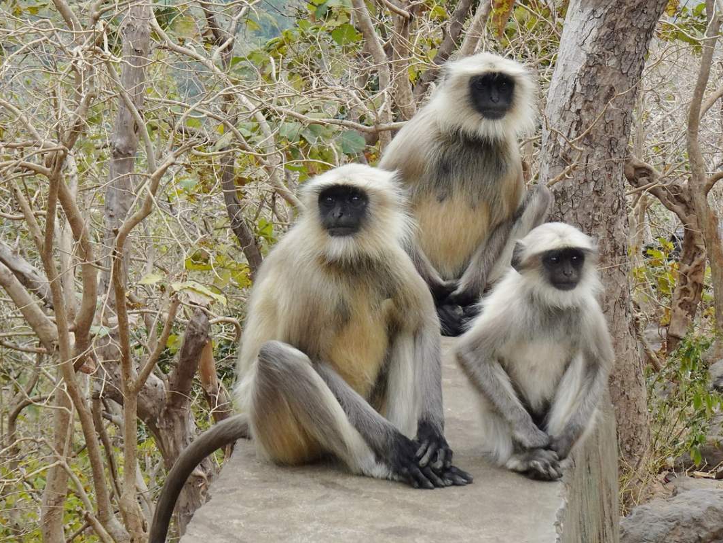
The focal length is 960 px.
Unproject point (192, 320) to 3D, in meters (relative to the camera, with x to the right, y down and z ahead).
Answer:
(-0.86, 0.25, 4.84)

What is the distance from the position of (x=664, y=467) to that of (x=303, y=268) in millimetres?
4323

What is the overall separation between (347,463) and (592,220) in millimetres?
2830

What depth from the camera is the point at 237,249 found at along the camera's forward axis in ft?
24.4

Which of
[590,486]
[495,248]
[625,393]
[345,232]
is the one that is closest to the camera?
[345,232]

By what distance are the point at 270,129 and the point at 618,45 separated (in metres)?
2.14

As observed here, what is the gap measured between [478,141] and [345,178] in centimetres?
178

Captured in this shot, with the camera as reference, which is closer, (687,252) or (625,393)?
(625,393)

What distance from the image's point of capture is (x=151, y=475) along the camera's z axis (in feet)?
22.1

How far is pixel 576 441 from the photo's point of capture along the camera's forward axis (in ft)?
11.4

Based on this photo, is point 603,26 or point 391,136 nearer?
point 603,26

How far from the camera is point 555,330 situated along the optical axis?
3.56 m

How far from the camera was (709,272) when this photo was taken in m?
9.44

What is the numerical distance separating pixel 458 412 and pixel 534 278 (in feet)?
2.87

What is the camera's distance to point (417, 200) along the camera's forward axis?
499 centimetres

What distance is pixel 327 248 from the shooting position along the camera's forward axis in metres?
3.35

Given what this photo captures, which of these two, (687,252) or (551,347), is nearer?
(551,347)

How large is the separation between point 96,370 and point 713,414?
4.27 metres

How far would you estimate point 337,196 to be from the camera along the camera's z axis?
10.9 feet

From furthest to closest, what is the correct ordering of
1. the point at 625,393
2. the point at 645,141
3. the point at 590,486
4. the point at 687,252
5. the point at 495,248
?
the point at 645,141
the point at 687,252
the point at 625,393
the point at 495,248
the point at 590,486

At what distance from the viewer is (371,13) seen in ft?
25.6

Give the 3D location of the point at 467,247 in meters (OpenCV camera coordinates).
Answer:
(0.56, -0.13, 5.01)

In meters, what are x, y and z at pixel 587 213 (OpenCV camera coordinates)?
(1.33, -0.34, 5.62)
